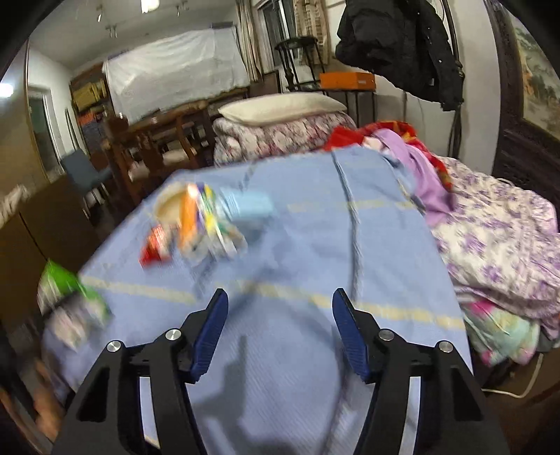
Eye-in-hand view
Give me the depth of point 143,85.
187.2 centimeters.
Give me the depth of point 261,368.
12.6 centimeters.
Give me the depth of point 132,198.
97.7 centimeters.
